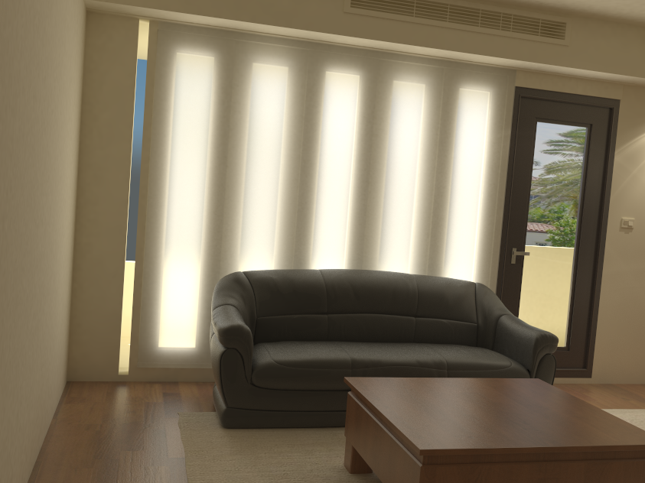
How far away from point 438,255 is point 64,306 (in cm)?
283

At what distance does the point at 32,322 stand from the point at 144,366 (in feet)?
6.48

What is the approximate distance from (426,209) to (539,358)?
4.83 ft

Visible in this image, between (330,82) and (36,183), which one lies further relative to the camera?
(330,82)

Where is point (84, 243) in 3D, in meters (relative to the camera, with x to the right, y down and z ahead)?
(-1.68, 0.01, 4.78)

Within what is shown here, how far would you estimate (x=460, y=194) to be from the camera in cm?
546

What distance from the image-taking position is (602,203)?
19.1ft

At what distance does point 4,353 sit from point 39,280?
0.81 m

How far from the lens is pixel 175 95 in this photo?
484 centimetres

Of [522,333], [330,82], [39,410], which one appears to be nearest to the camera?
[39,410]

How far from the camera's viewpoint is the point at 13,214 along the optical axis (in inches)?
95.7

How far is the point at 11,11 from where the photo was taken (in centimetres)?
218

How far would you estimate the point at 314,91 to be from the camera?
16.7 ft

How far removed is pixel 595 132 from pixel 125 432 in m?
4.43

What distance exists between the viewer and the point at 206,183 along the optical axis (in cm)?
495

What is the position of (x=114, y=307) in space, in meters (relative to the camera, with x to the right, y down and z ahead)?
(-1.49, 0.48, 4.87)

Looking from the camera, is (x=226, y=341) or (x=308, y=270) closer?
(x=226, y=341)

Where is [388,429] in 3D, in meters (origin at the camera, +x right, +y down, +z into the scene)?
(0.30, 0.86, 3.09)

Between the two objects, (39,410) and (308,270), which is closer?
(39,410)

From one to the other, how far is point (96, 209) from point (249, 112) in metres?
1.30

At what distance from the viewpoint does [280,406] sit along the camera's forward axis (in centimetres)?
415

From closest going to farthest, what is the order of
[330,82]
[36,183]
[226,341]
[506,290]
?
[36,183] < [226,341] < [330,82] < [506,290]

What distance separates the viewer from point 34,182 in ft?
9.34
